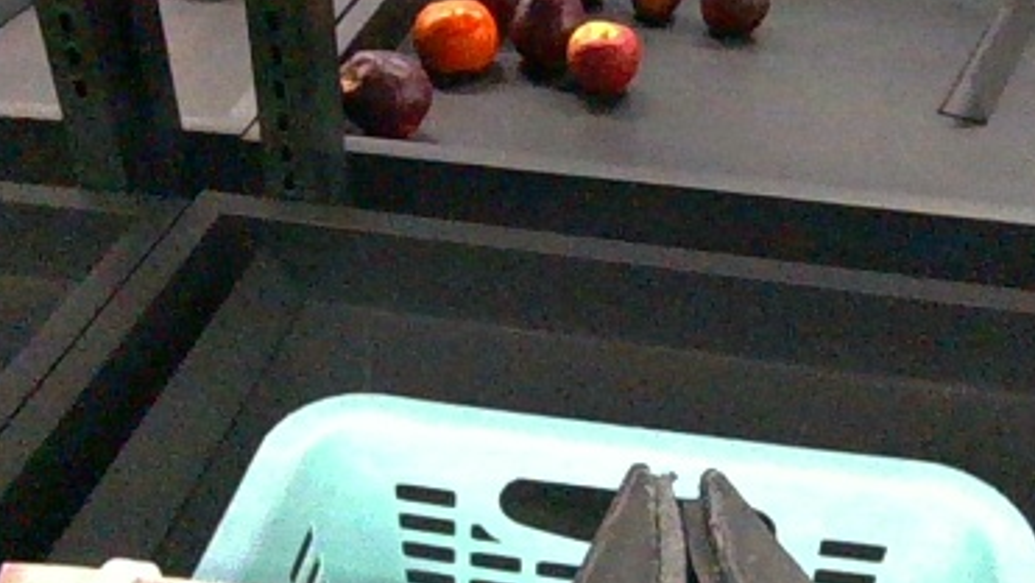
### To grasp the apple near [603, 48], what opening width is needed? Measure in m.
Maybe 0.070m.

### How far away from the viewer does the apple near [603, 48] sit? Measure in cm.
Somewhere near 110.5cm.

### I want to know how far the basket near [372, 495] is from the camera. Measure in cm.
It's roughly 43.4cm from the lens.

